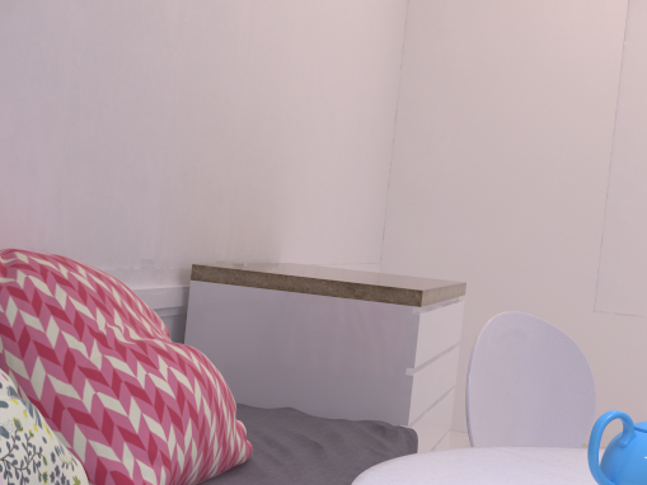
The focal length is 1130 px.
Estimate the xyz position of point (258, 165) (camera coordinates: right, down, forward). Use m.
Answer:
(-0.22, -0.26, 3.81)

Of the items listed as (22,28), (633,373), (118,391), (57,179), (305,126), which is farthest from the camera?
(633,373)

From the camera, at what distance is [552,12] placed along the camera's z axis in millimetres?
5891

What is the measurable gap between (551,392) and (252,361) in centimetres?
95

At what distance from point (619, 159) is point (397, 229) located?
48.8 inches

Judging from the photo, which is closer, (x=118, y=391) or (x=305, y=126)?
(x=118, y=391)

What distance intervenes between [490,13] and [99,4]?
3.75m

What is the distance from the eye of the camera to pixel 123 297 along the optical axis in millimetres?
2085

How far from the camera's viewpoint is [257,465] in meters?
2.25

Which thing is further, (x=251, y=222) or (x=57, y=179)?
(x=251, y=222)

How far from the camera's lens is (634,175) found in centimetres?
591

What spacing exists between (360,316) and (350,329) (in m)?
0.04

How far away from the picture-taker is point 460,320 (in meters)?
3.96

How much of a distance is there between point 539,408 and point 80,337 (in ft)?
3.48

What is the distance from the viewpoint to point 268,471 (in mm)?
2220

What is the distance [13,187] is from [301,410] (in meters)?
1.14

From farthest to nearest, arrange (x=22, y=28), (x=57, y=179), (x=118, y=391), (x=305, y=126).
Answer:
(x=305, y=126), (x=57, y=179), (x=22, y=28), (x=118, y=391)

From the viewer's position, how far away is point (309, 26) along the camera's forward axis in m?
4.24

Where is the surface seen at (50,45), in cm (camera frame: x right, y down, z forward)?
(-56, -40, 235)

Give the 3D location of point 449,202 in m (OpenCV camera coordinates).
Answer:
(0.67, -0.21, 6.01)

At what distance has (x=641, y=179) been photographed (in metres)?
5.90

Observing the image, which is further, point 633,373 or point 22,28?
point 633,373

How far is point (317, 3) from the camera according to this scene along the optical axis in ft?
14.1
